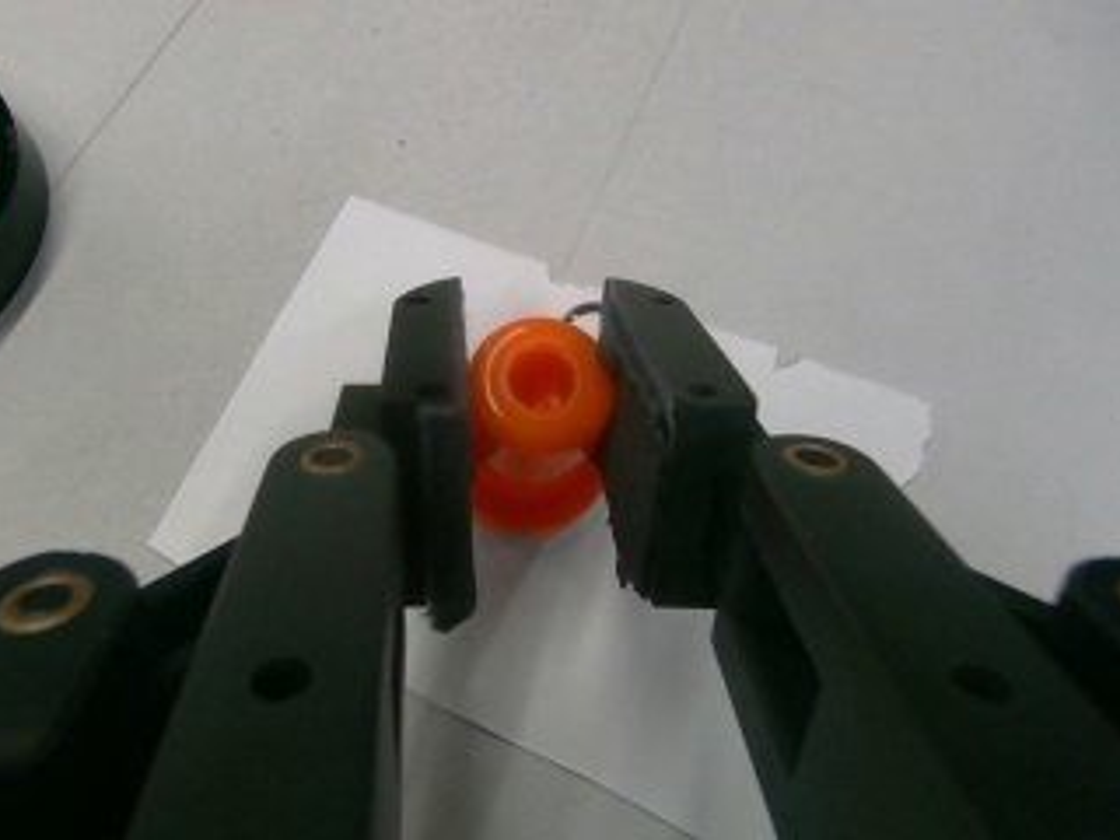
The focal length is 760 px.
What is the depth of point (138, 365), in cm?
12.5
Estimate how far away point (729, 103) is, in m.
0.146
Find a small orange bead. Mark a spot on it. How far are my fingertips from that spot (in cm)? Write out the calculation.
Where the fingertips would meet: at (513, 387), depth ≈ 10.8 cm
Small orange bead: at (537, 376), depth ≈ 10.2 cm
Ahead = object depth - fingertip depth = 10.2 - 10.8 = -0.6 cm
Right of the fingertips ≈ 0.3 cm
Down from the fingertips ≈ -0.1 cm
Total distance = √(ahead² + right² + down²) = √((-0.6)² + 0.3² + (-0.1)²) = 0.7 cm
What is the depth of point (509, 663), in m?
0.109
